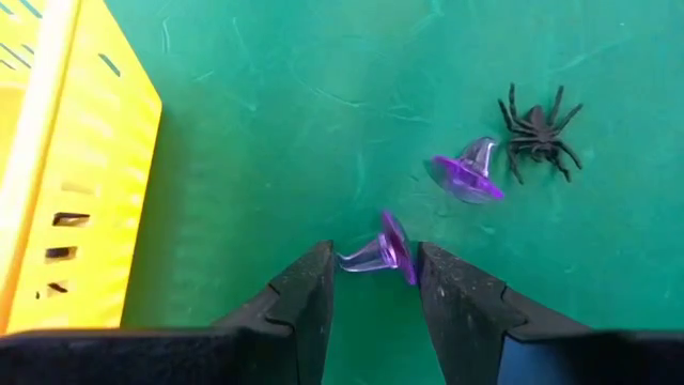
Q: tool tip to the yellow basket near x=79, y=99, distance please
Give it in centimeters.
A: 8 centimeters
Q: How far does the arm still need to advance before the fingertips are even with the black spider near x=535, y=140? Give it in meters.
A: 0.02 meters
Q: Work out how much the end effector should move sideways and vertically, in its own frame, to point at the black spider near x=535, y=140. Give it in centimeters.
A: right 5 centimeters, up 3 centimeters
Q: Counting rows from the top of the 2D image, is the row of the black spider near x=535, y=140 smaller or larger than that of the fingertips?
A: smaller
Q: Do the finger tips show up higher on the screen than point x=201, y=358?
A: yes
